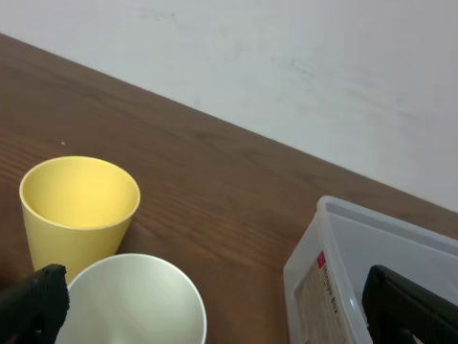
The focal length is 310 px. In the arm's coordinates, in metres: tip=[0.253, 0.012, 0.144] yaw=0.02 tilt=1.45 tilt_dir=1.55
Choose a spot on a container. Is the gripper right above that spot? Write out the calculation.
Container: at (355, 239)
Spot straight below the gripper: below the picture
Error right in the picture ≈ 0.185 m
Error up in the picture ≈ 0.170 m
Picture right, in the arm's axes = (cos(yaw), sin(yaw)) = (cos(0.02), sin(0.02)) = (1.000, 0.020)
Picture up, in the arm's axes = (-sin(yaw), cos(yaw)) = (-0.020, 1.000)
Move = error right × picture right + error up × picture up = 0.185 × (1.000, 0.020) + 0.170 × (-0.020, 1.000) = (0.182, 0.174) m
New position = tip + move = (0.253, 0.012) + (0.182, 0.174) = (0.435, 0.186) m
Length of the move = √(0.182² + 0.174²) = 0.252 m
Lined up (within 0.02 m)? 0.252 ≥ 0.02, so no
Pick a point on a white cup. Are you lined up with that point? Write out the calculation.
White cup: at (136, 302)
Spot straight below the gripper: below the picture
Error right in the picture ≈ -0.013 m
Error up in the picture ≈ 0.065 m
Picture right, in the arm's axes = (cos(yaw), sin(yaw)) = (cos(0.02), sin(0.02)) = (1.000, 0.020)
Picture up, in the arm's axes = (-sin(yaw), cos(yaw)) = (-0.020, 1.000)
Move = error right × picture right + error up × picture up = -0.013 × (1.000, 0.020) + 0.065 × (-0.020, 1.000) = (-0.014, 0.065) m
New position = tip + move = (0.253, 0.012) + (-0.014, 0.065) = (0.239, 0.077) m
Length of the move = √((-0.014)² + 0.065²) = 0.066 m
Lined up (within 0.02 m)? 0.066 ≥ 0.02, so no
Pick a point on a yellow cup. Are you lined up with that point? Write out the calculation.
Yellow cup: at (78, 191)
Spot straight below the gripper: below the picture
Error right in the picture ≈ -0.081 m
Error up in the picture ≈ 0.146 m
Picture right, in the arm's axes = (cos(yaw), sin(yaw)) = (cos(0.02), sin(0.02)) = (1.000, 0.020)
Picture up, in the arm's axes = (-sin(yaw), cos(yaw)) = (-0.020, 1.000)
Move = error right × picture right + error up × picture up = -0.081 × (1.000, 0.020) + 0.146 × (-0.020, 1.000) = (-0.084, 0.144) m
New position = tip + move = (0.253, 0.012) + (-0.084, 0.144) = (0.169, 0.156) m
Length of the move = √((-0.084)² + 0.144²) = 0.167 m
Lined up (within 0.02 m)? 0.167 ≥ 0.02, so no
